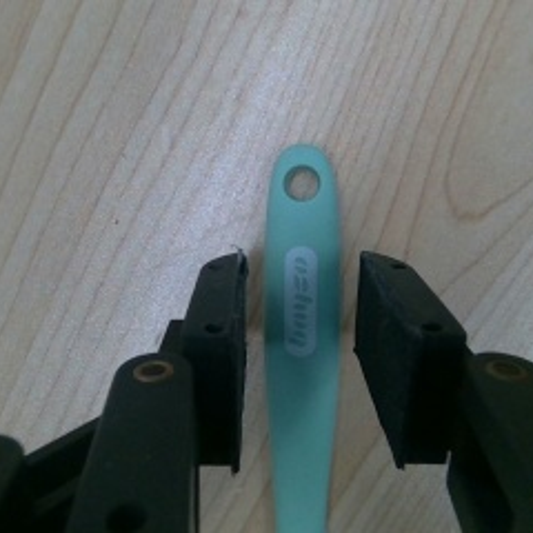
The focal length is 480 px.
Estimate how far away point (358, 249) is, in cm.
10.1
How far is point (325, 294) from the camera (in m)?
0.093
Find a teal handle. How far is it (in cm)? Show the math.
Position in the image: (303, 240)
Edges: (265, 338), (338, 338)
Size in the image = 338 - 265 = 73 px
Real size ≈ 1.4 cm
Distance from the camera = focal length × real size / size in the image = 480 × 1.4 / 73 = 9.2 cm
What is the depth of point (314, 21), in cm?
10.4
